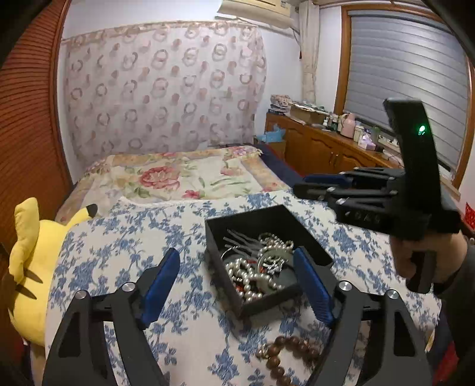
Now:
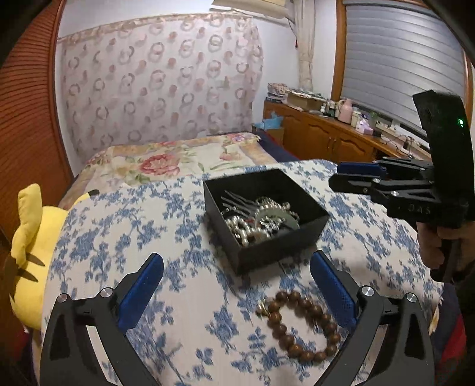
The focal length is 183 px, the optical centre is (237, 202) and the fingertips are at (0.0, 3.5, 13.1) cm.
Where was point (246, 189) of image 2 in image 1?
[248, 225]
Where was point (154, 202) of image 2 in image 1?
[153, 234]
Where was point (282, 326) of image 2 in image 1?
[281, 369]
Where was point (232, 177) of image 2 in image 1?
[235, 215]
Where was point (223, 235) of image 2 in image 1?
[224, 279]
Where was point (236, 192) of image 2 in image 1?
[238, 229]
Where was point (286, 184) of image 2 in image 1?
[289, 220]
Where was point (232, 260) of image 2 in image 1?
[232, 303]
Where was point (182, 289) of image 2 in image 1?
[184, 332]
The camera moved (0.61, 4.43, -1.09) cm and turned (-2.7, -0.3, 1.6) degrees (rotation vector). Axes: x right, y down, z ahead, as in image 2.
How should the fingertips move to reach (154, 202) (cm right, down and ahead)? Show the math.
Match in image 1: (153, 234)
Lens distortion: too large to triangulate
Estimated depth ≈ 29.8 cm
Right of the camera ≈ -14.5 cm
Down from the camera ≈ 0.1 cm
Offset = (right, down, depth) - fingertips = (-14.5, 0.1, 29.8) - (0.0, 3.5, 13.1) = (-14.5, -3.4, 16.7) cm
Between the fingers? no
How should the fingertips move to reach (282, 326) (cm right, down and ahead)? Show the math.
Match in image 1: (281, 369)
Lens distortion: too large to triangulate
Estimated depth ≈ 14.4 cm
Right of the camera ≈ 4.4 cm
Down from the camera ≈ 12.0 cm
Offset = (right, down, depth) - fingertips = (4.4, 12.0, 14.4) - (0.0, 3.5, 13.1) = (4.4, 8.5, 1.3) cm
Between the fingers? no
